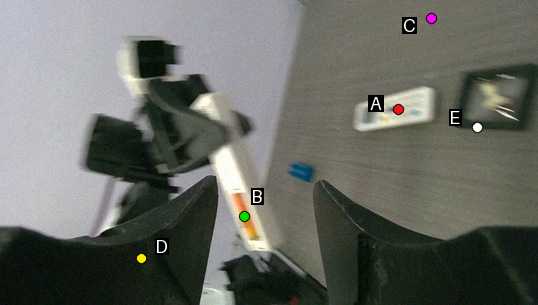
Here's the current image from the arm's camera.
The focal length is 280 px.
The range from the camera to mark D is 2.4 inches.
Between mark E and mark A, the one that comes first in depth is mark E.
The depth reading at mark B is 9.8 inches.
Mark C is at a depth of 16.5 inches.
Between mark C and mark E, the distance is 7.8 inches.
